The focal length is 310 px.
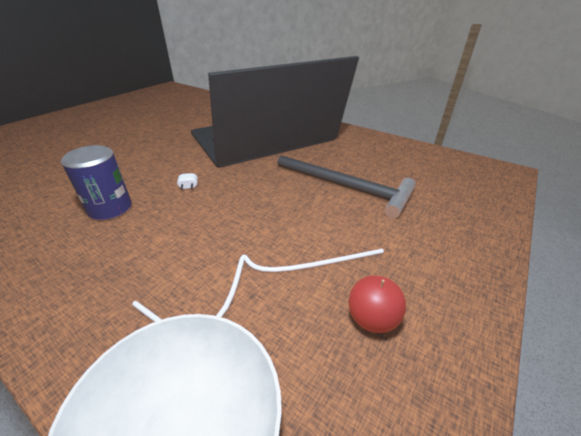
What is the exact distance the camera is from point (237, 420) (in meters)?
0.289

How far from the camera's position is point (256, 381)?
0.975 feet

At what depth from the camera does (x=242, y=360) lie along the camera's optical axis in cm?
31.4

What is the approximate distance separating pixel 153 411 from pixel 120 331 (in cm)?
11.2

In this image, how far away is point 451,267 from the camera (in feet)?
1.488

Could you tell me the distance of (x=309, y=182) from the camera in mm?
641

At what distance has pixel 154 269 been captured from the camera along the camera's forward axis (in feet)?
1.465

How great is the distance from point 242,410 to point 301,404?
5.8cm

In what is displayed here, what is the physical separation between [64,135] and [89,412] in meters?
0.796

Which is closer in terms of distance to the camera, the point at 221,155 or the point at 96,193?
the point at 96,193

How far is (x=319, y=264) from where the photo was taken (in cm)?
45.0

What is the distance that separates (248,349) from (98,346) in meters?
0.184

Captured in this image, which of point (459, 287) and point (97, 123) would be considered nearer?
point (459, 287)

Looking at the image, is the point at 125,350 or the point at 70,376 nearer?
the point at 125,350

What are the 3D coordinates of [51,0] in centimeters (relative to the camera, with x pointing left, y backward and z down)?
(67.1, -86.3, -61.1)

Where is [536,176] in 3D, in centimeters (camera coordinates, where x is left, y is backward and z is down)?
(-53.3, -66.6, -8.9)

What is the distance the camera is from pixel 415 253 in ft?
1.561
